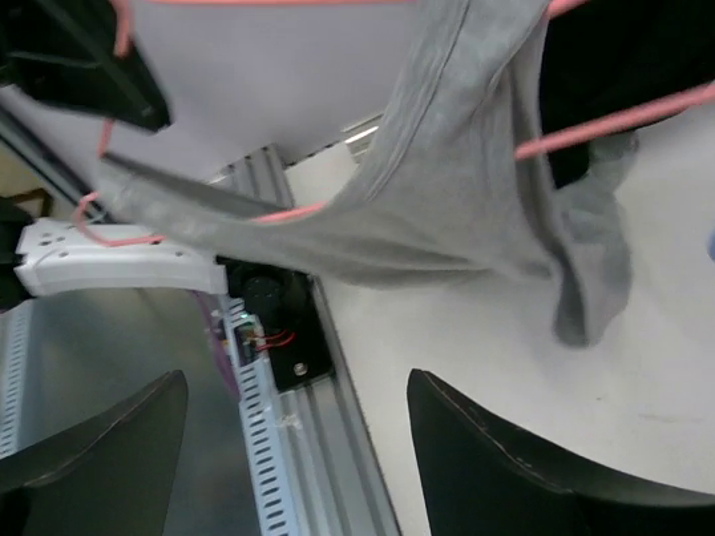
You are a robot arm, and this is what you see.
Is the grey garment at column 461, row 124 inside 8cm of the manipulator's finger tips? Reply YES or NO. NO
